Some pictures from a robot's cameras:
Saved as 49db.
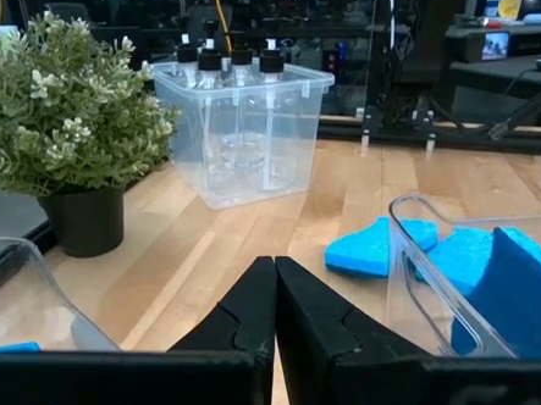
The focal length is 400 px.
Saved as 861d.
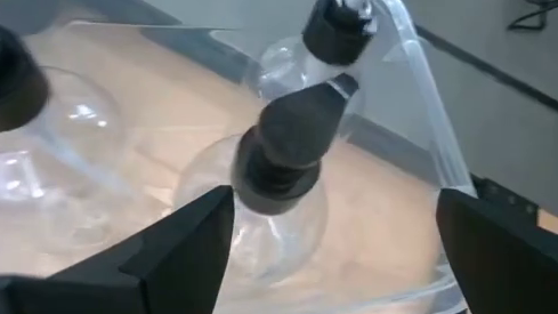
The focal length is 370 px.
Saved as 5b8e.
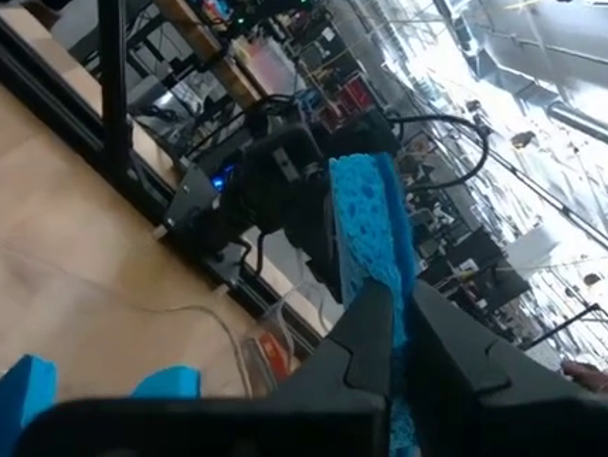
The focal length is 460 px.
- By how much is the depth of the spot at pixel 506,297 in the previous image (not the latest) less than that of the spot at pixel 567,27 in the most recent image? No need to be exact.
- 318 centimeters
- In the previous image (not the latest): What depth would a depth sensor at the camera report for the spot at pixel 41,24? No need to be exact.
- ~31 centimeters
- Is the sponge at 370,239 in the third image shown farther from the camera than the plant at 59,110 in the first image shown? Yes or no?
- no
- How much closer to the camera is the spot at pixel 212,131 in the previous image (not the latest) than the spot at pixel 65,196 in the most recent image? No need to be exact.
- 15 centimeters
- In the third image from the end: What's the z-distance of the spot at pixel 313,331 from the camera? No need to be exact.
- ~7 centimeters
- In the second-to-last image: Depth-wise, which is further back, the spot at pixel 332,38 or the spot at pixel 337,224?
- the spot at pixel 337,224
